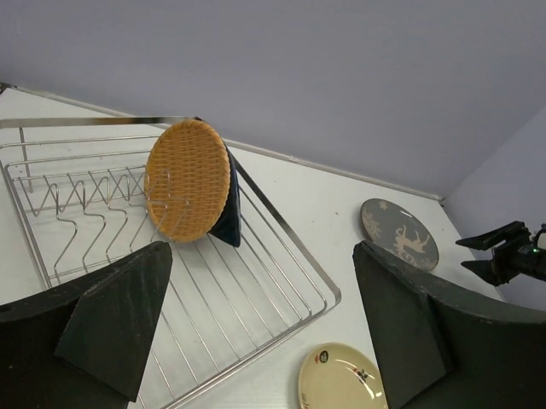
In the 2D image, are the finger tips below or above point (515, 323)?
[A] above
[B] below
[A]
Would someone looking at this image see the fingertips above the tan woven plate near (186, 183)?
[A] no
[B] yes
[A]
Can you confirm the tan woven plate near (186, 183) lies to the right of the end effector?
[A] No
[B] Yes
[A]
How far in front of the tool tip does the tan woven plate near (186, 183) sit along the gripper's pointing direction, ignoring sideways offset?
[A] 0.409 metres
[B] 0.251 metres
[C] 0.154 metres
[B]
